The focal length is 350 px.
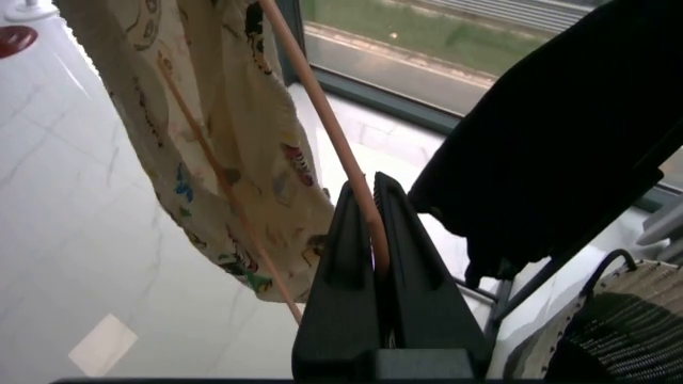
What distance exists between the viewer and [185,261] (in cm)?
122.9

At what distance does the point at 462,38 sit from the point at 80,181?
1.667 meters

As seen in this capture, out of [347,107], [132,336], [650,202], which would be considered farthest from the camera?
[347,107]

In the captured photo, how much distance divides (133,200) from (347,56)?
1.156m

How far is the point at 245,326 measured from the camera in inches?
43.06

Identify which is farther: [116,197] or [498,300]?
[116,197]

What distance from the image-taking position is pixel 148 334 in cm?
107.8

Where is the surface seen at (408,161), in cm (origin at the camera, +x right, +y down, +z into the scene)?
(30.3, -13.5, 152.0)

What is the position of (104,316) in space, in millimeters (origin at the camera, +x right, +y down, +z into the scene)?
(-768, 406, 1110)

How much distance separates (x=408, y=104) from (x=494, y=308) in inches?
38.79

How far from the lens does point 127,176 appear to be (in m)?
1.459

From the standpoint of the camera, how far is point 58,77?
1891 millimetres

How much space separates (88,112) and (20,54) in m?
0.811

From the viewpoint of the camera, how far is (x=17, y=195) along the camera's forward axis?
139.4cm

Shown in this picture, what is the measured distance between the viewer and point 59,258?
4.017 ft

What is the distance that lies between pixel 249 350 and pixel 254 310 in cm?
12.3

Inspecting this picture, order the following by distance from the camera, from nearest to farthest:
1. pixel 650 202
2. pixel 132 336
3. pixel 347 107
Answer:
pixel 132 336 → pixel 650 202 → pixel 347 107

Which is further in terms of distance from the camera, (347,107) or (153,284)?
(347,107)

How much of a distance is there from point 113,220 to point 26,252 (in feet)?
0.990

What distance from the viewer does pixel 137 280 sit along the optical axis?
1.185m

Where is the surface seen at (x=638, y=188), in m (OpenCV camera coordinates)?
(0.473, -0.006, 0.535)

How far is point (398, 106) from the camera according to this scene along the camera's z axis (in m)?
1.655

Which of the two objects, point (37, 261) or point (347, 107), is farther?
point (347, 107)
